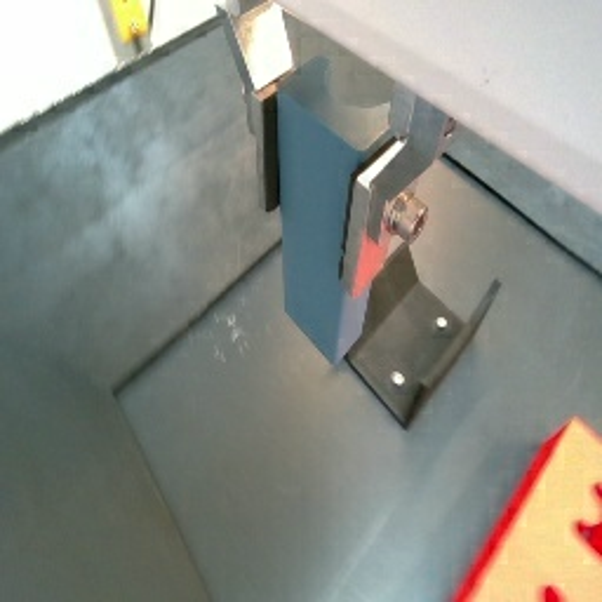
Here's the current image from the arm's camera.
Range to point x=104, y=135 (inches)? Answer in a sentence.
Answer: From the lens, point x=104, y=135 is about 14.8 inches away.
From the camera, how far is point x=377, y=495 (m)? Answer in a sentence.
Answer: From the lens, point x=377, y=495 is about 0.339 meters away.
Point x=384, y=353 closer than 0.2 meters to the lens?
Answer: No
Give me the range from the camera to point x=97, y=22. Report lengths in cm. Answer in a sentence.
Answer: From where the picture was taken, point x=97, y=22 is about 70.2 centimeters away.
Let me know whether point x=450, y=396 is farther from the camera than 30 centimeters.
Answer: Yes
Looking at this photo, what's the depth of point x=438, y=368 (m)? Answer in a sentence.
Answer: The depth of point x=438, y=368 is 0.325 meters.
